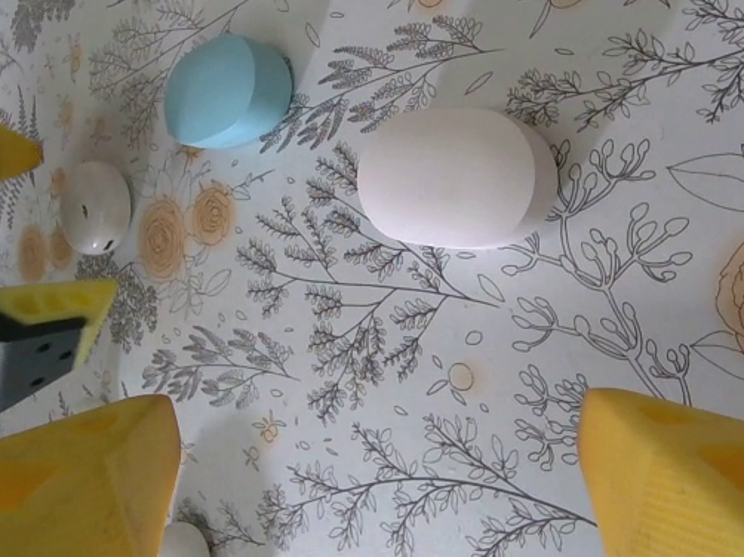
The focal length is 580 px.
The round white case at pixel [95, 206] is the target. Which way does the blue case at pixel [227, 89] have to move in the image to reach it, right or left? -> Left
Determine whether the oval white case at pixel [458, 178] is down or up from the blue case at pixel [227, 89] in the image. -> Down
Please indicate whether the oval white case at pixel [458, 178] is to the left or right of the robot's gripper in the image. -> Right
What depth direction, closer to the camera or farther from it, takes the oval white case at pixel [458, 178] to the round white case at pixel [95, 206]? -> Farther
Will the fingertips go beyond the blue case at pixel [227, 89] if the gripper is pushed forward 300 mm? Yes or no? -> Yes
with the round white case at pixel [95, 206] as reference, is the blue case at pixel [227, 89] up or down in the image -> Up
